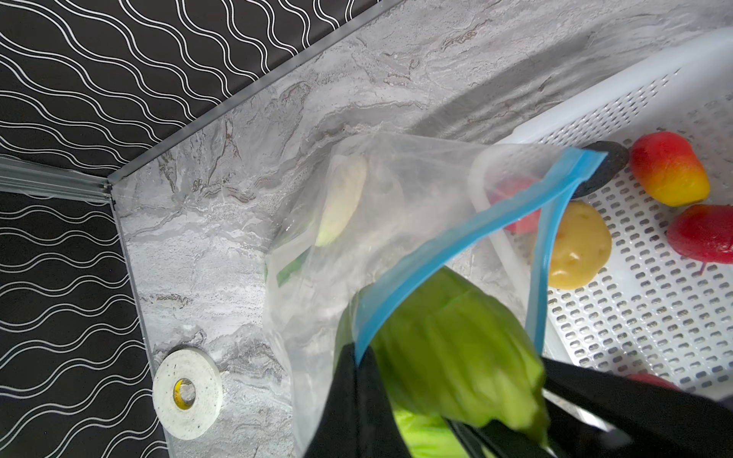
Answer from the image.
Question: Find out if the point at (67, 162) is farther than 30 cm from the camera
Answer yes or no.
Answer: Yes

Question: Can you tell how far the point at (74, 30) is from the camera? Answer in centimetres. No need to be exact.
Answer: 30 cm

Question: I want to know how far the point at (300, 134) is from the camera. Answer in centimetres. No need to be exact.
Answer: 41 cm

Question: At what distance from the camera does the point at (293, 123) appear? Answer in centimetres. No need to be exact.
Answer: 41 cm

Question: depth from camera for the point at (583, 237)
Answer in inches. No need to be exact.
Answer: 10 in

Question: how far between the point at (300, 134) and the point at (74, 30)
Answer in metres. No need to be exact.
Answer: 0.28 m

